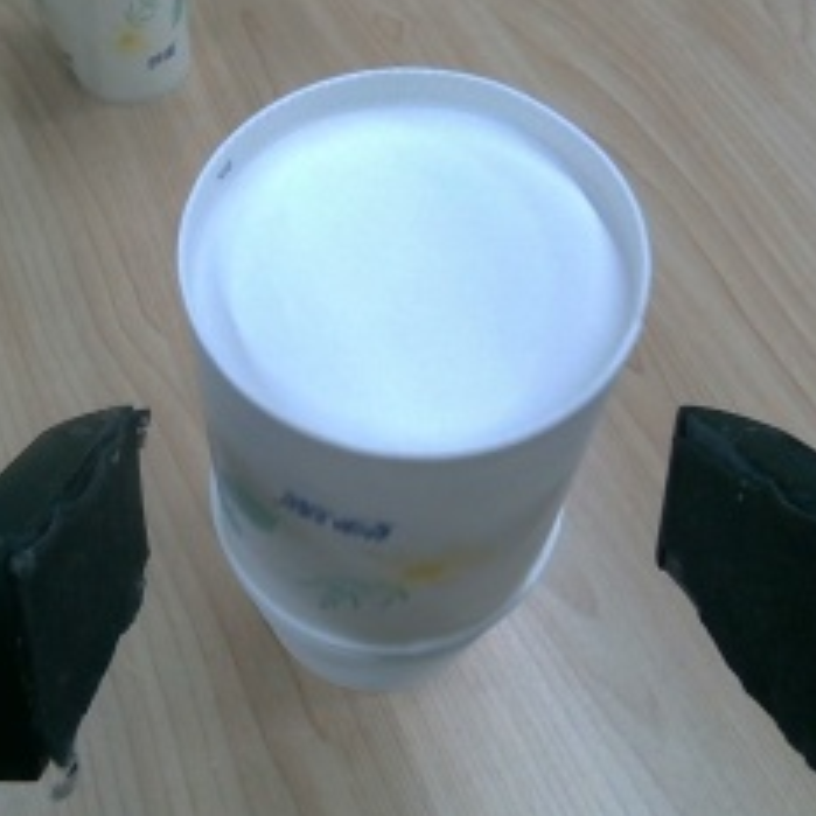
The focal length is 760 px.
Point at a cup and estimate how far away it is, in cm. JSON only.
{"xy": [418, 267], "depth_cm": 11.0}
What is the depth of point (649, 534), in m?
0.256
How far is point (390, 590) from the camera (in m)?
0.122
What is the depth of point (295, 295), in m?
0.108
